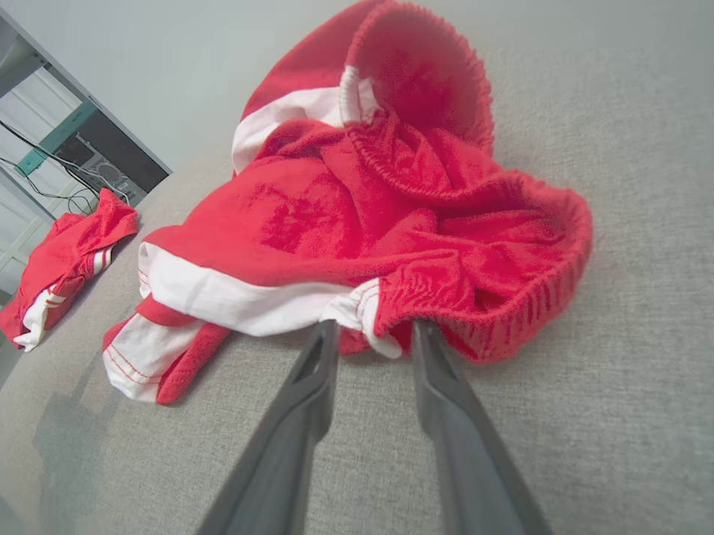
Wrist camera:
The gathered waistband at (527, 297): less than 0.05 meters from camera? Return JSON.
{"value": false}

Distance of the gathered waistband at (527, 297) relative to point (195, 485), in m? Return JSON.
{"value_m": 0.175}

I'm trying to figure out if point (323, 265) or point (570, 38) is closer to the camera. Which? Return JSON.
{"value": "point (323, 265)"}

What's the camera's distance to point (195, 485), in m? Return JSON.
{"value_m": 0.170}

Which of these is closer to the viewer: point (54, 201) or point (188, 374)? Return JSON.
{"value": "point (188, 374)"}

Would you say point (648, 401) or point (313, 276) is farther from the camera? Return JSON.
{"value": "point (313, 276)"}

